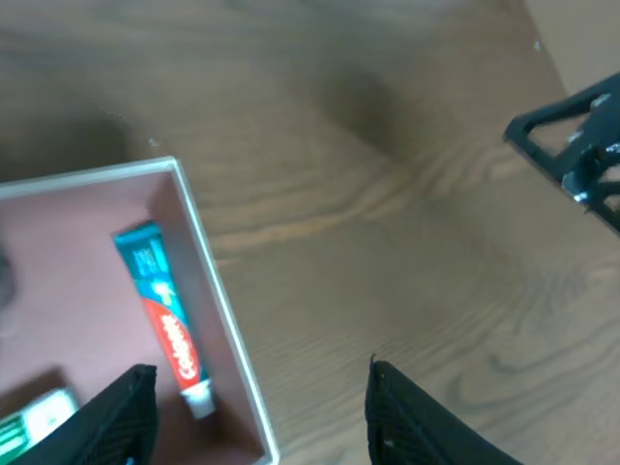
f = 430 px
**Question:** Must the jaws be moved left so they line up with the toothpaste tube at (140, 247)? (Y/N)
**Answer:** Y

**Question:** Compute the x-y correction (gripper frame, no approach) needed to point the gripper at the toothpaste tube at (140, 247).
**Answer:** left 8.3 cm and down 7.3 cm

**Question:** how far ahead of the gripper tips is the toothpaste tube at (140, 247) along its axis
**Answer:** 20.7 cm

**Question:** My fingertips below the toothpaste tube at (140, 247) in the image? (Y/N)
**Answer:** Y

